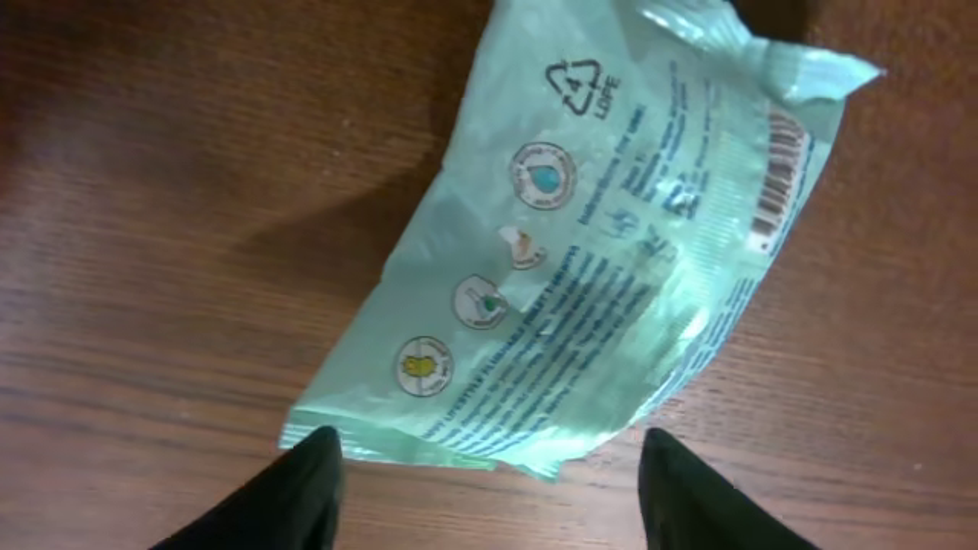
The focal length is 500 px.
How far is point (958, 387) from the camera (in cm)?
16.2
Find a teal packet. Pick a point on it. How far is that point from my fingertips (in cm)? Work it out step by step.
Where the fingertips would meet: pixel (483, 455), depth ~ 9.5 cm
Teal packet: pixel (582, 257), depth ~ 10.0 cm
Forward = object depth - fingertip depth = 10.0 - 9.5 = 0.5 cm
Right of the fingertips ~ 2.0 cm
Down from the fingertips ~ -3.8 cm
Straight-line distance = sqrt(forward**2 + right**2 + down**2) = sqrt(0.5**2 + 2.0**2 + (-3.8)**2) = 4.3 cm
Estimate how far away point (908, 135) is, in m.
0.124
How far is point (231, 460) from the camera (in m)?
0.157
